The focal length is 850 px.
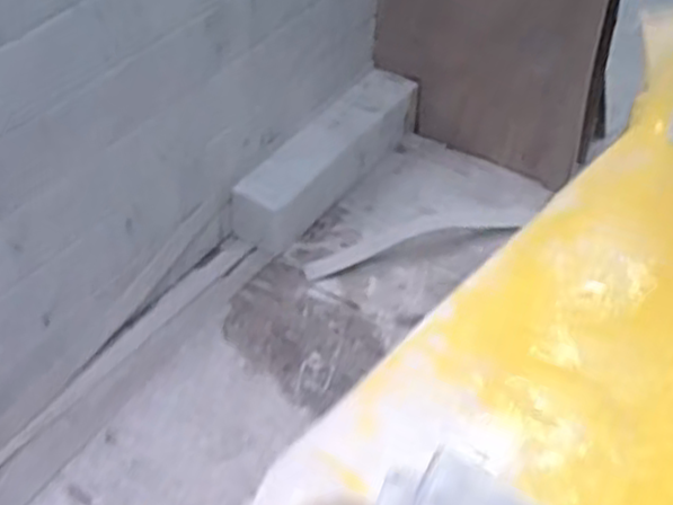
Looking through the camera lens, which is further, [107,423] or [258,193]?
[258,193]

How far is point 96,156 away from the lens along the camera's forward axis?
1.193 metres

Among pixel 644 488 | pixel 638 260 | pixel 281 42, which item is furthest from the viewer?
pixel 281 42

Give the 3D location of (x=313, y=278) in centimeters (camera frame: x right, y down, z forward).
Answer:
(-3.8, 4.5, 142.9)

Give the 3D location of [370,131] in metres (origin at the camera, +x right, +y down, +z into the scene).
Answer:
(0.062, -0.223, 1.559)

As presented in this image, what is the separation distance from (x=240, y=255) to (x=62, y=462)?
1.506 feet

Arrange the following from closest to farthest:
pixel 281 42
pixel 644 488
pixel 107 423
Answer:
pixel 644 488, pixel 107 423, pixel 281 42

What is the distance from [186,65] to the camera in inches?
49.79

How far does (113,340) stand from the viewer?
1.335 metres

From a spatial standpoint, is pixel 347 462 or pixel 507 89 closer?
pixel 347 462

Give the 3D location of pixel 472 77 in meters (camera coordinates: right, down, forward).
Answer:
(0.249, -0.320, 1.547)

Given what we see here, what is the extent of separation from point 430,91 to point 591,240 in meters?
0.996

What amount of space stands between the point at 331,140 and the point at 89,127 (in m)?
0.486

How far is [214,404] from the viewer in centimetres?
126.3

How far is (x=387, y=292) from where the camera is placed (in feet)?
4.557

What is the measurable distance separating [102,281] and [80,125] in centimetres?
25.4

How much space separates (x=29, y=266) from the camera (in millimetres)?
1181

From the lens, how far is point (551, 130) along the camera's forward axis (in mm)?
1473

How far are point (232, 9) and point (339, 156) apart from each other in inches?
13.20

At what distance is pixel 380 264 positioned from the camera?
1.431 m

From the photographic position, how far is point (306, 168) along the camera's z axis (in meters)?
1.491

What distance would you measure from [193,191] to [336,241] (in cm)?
26.7

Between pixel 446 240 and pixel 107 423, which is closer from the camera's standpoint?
pixel 107 423
